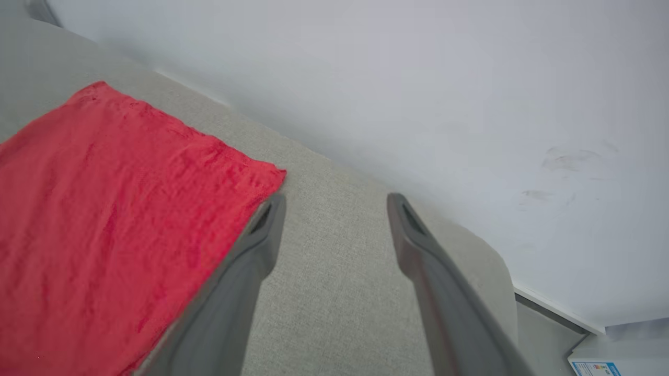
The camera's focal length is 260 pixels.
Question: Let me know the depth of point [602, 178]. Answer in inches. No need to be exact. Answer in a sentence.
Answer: The camera sees point [602, 178] at a depth of 16 inches.

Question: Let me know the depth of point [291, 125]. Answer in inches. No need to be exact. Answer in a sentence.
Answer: The camera sees point [291, 125] at a depth of 25 inches.

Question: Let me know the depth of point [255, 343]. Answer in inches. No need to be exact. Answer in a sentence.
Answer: The camera sees point [255, 343] at a depth of 10 inches.

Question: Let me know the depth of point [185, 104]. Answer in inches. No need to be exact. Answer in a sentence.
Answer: The camera sees point [185, 104] at a depth of 17 inches.

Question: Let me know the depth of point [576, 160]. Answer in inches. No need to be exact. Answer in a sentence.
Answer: The camera sees point [576, 160] at a depth of 16 inches.

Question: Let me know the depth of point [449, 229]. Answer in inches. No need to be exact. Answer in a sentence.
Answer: The camera sees point [449, 229] at a depth of 17 inches.

